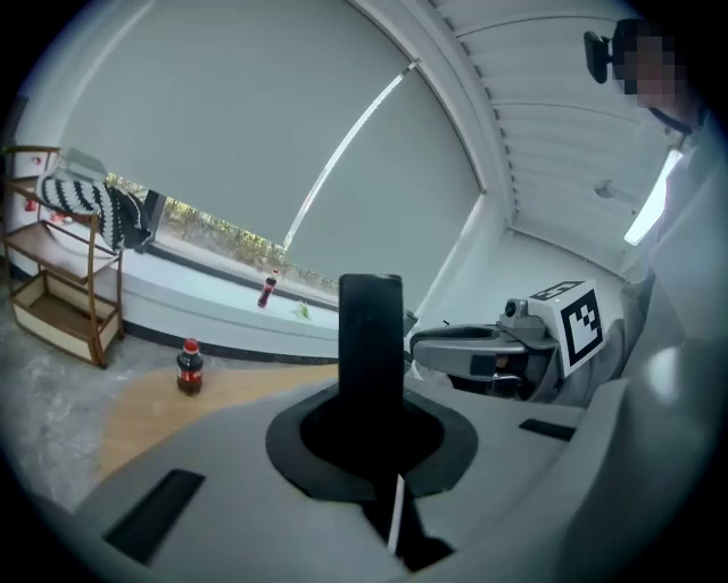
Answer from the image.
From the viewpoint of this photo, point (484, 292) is 278 cm away.
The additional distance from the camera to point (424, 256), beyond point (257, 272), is 75 cm.
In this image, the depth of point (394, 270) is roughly 177 cm.
